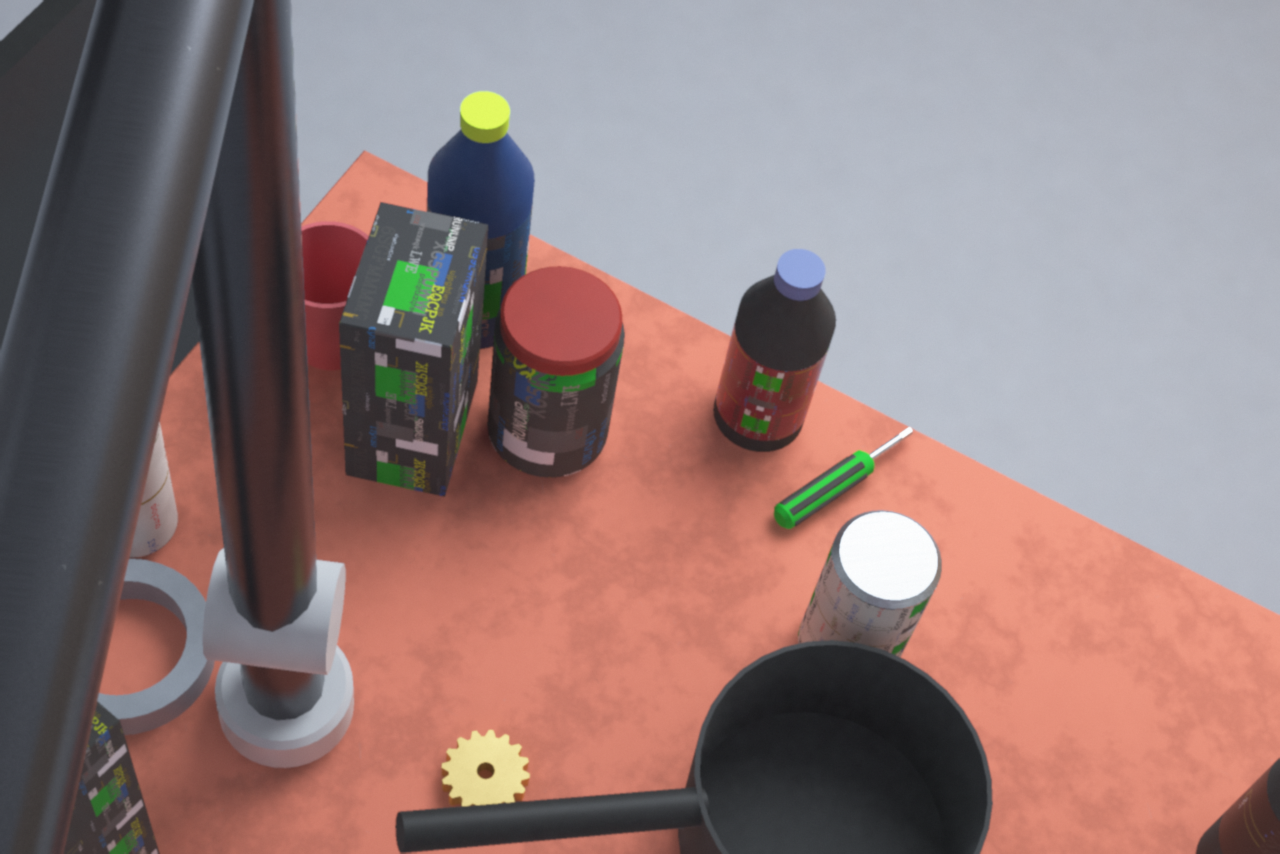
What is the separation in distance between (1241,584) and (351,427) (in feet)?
3.975

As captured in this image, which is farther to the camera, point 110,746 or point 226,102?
point 110,746

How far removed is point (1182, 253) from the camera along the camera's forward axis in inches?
90.89

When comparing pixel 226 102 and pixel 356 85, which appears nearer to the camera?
pixel 226 102

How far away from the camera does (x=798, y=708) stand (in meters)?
1.189

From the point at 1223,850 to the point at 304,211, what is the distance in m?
1.385

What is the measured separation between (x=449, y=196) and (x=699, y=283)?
102.9 cm

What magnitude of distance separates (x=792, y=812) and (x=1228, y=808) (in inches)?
10.26

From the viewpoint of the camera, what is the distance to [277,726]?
1.120 meters

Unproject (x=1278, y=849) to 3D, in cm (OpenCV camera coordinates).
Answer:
(36.1, 23.9, 108.3)

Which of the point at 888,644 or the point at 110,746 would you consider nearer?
the point at 110,746

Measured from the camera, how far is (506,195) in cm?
119.5

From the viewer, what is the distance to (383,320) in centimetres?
111.3

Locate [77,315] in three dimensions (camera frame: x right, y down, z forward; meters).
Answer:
(-0.155, -0.031, 0.529)

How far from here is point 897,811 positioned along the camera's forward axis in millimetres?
1166

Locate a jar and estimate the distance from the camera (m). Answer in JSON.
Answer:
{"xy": [554, 371], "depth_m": 1.164}

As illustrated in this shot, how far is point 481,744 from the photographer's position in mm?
1151

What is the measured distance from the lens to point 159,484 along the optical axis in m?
1.154

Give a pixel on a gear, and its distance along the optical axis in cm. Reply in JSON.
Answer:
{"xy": [479, 760], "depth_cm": 114.5}
